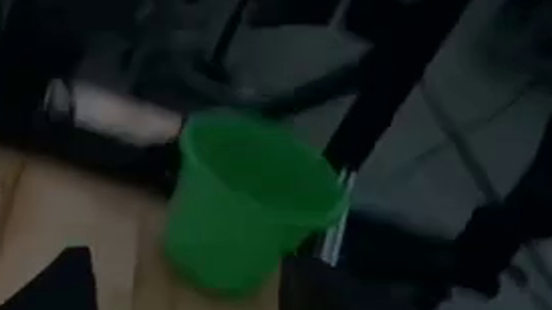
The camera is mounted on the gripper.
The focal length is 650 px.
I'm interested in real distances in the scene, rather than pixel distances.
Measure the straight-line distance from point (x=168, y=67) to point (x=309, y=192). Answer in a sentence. As the crow flies, point (x=168, y=67) to point (x=309, y=192) is 217.1 centimeters.
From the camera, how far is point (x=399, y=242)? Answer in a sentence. The z-distance from the camera to point (x=399, y=242) is 87.0 centimeters.
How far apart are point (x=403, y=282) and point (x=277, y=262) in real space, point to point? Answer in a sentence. The distance separating point (x=403, y=282) and point (x=277, y=262) is roughly 28.1 centimeters.
